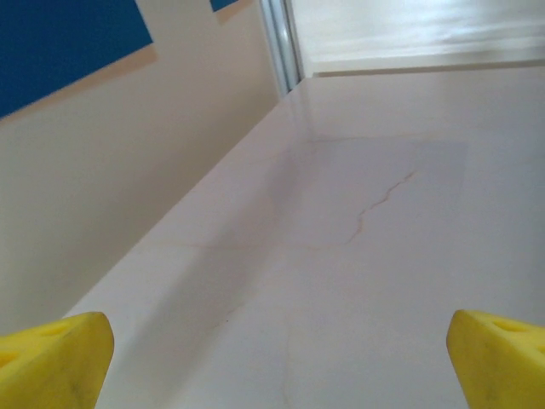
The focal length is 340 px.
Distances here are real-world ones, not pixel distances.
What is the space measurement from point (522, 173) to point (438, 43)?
276 millimetres

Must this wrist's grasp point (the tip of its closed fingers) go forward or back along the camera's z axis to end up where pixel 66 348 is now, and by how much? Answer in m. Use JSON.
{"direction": "back", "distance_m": 0.017}

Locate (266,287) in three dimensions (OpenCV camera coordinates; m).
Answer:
(-0.004, 0.058, 0.233)

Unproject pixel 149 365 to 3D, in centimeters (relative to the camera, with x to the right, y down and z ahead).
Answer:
(-7.7, 10.1, 20.7)

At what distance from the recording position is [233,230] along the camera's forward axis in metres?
0.289

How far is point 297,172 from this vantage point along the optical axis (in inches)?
13.11

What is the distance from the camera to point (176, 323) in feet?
0.747

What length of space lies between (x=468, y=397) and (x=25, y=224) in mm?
309

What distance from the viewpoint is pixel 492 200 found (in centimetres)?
24.2

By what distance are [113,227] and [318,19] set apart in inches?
16.34

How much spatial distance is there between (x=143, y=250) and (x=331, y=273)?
6.73 inches

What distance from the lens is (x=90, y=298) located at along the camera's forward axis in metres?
0.266

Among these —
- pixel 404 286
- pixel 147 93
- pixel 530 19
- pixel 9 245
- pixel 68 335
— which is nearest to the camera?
pixel 68 335

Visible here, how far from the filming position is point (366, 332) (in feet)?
0.622

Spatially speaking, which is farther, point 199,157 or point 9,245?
point 199,157

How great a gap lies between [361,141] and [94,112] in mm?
260

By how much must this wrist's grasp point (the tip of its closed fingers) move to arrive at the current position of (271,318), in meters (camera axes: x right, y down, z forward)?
(-0.003, 0.038, 0.119)

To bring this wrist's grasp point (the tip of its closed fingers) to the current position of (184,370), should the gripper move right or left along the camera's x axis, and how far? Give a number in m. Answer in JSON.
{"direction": "left", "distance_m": 0.055}

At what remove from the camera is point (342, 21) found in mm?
490

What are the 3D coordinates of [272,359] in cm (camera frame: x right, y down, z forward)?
(0.0, 8.9, 19.2)

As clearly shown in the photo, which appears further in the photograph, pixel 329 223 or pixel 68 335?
pixel 329 223

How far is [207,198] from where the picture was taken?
33.7 centimetres

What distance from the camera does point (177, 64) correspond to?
1.238 feet

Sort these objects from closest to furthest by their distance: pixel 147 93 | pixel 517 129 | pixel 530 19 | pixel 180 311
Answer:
pixel 180 311 → pixel 517 129 → pixel 147 93 → pixel 530 19

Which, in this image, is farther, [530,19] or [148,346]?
[530,19]

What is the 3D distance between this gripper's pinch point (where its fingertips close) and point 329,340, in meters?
0.112

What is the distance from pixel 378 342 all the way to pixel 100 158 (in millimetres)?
282
